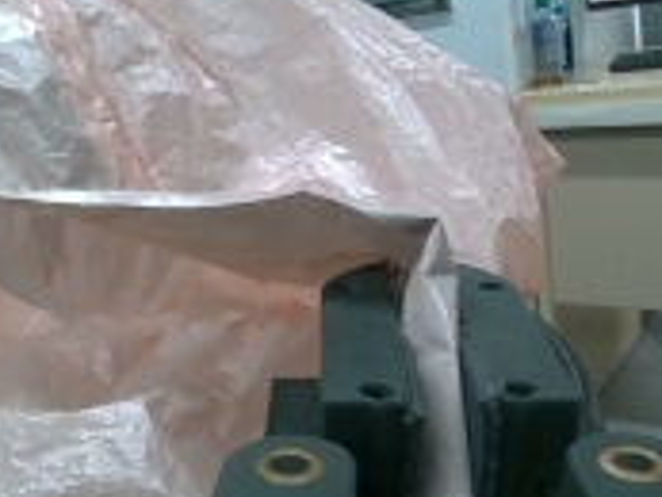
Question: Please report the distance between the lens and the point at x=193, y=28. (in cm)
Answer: Approximately 17.8 cm.

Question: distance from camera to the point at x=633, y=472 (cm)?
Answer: Approximately 7.0 cm.

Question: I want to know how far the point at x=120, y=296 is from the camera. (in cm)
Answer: Approximately 17.3 cm.

